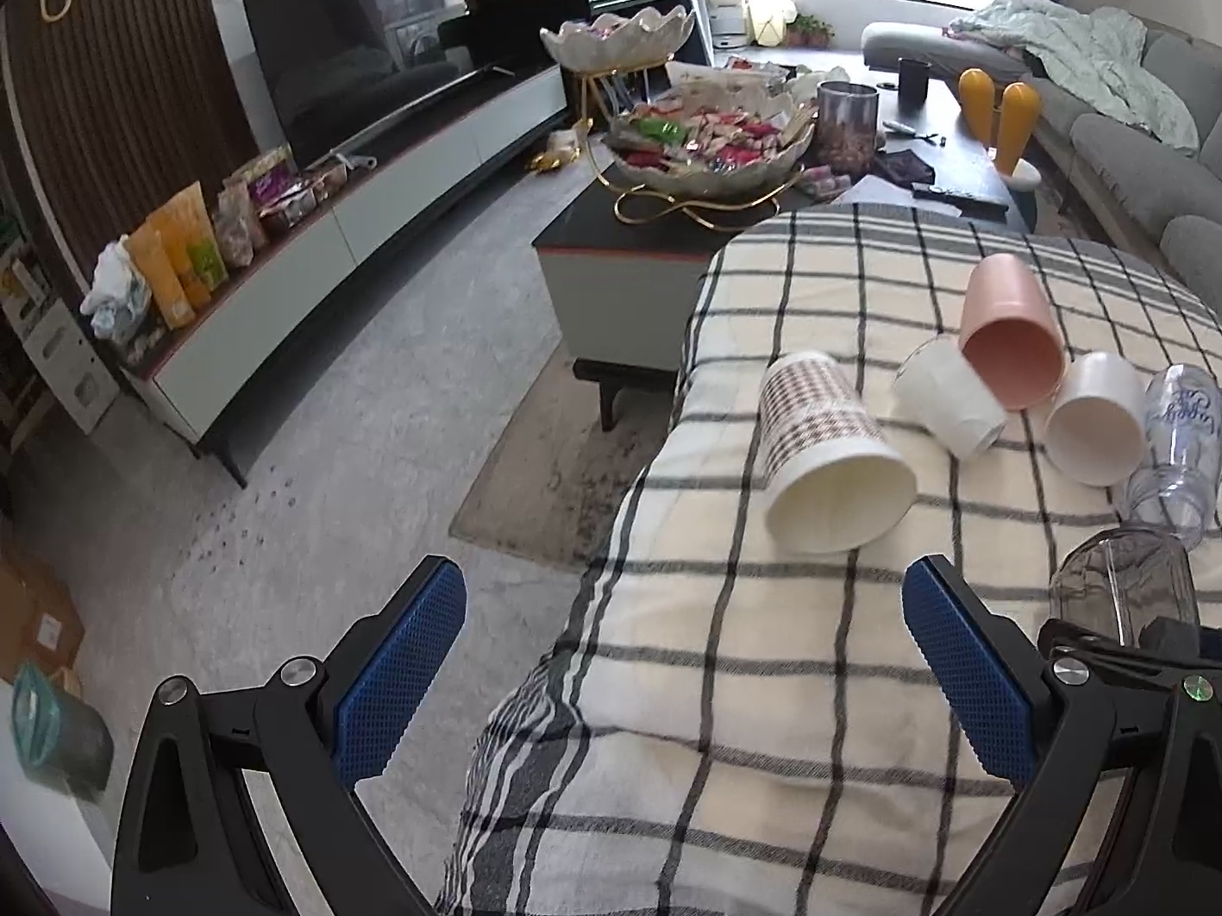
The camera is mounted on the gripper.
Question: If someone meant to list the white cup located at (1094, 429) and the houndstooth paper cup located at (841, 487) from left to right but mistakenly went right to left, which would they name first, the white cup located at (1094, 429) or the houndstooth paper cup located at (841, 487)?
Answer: The white cup.

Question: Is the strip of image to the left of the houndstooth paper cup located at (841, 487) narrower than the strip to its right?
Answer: No.

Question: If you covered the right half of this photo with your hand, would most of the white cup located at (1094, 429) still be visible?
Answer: No.

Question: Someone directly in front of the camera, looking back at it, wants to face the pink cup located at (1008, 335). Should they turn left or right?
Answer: Left.

